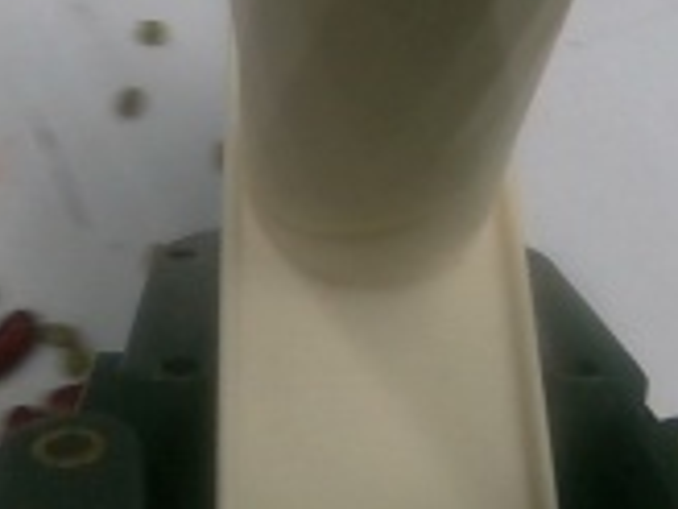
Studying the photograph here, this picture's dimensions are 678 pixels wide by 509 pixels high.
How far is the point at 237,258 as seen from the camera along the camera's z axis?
8.8cm

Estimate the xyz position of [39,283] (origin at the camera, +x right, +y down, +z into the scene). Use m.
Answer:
(-0.049, 0.005, 0.144)

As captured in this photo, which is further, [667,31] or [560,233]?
[667,31]

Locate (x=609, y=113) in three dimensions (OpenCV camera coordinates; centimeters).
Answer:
(6.5, -3.4, 22.4)

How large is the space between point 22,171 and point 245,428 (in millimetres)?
92

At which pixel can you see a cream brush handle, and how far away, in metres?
[386, 469], 0.077 metres

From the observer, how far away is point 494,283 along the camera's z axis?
0.09 m

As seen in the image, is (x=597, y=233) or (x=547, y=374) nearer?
(x=547, y=374)

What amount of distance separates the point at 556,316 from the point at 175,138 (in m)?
0.10

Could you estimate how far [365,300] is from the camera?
87mm

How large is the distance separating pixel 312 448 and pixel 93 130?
103 mm

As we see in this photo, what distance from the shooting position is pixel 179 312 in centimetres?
9.1

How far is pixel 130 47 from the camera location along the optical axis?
6.87 inches

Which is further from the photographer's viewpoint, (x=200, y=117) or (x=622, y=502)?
(x=200, y=117)

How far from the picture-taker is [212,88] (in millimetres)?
178

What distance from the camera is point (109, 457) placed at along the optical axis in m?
0.07

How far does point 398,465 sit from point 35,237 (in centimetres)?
9.2

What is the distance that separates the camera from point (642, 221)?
0.691 feet
